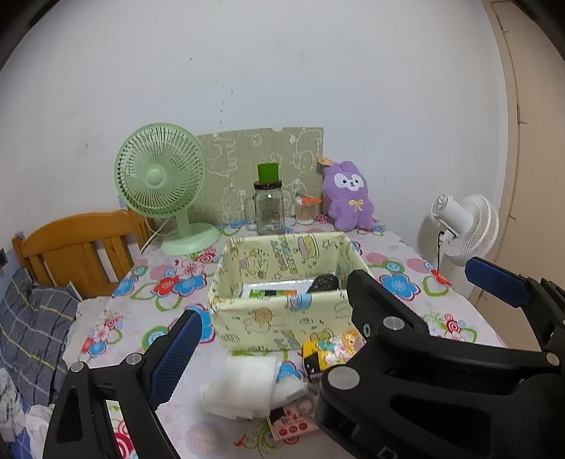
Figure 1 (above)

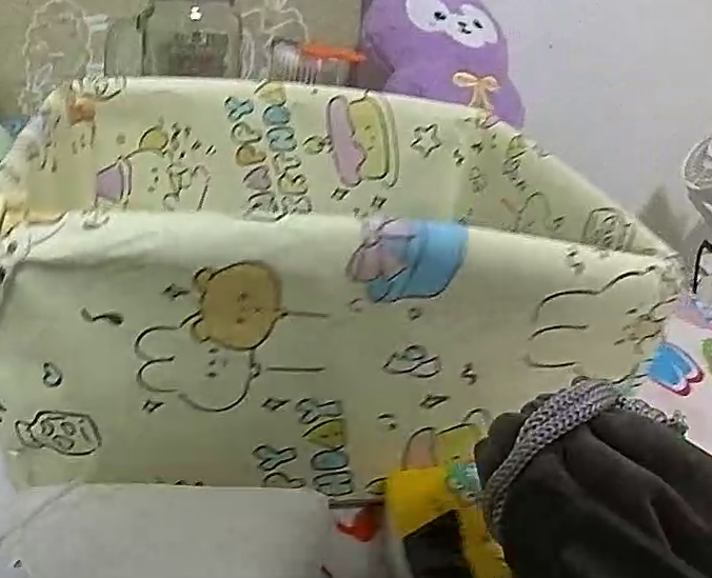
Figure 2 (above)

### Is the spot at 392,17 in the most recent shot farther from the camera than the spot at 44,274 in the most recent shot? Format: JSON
{"result": true}

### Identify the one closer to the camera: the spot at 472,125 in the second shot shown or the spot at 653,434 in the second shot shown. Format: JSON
{"result": "spot at 653,434 in the second shot shown"}

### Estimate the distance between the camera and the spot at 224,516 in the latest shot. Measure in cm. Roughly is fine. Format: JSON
{"result_cm": 11}

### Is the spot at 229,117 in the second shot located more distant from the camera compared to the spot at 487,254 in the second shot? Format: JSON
{"result": true}

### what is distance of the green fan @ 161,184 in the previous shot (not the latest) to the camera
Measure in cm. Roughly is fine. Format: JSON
{"result_cm": 41}

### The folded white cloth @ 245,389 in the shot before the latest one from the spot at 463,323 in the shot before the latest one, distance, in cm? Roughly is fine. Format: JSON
{"result_cm": 35}

